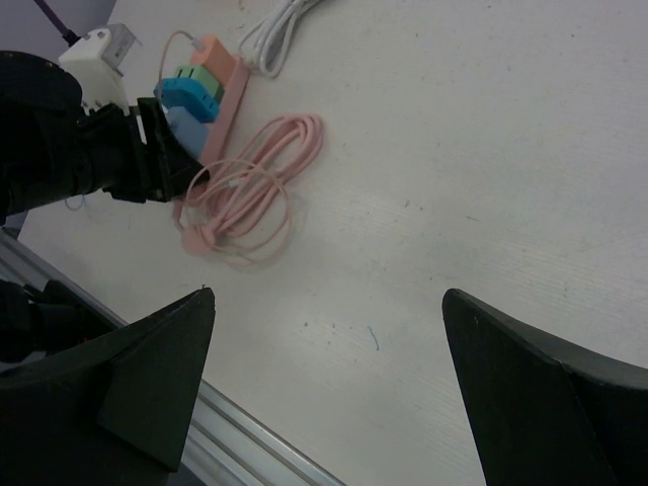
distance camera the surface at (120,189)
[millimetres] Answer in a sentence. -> The camera is 396 mm from the surface at (120,189).
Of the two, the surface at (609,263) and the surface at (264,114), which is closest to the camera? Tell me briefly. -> The surface at (609,263), I think.
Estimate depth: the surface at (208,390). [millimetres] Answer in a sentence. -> I'd estimate 452 mm.
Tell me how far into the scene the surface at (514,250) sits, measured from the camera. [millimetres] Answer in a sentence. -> It's roughly 342 mm from the lens.
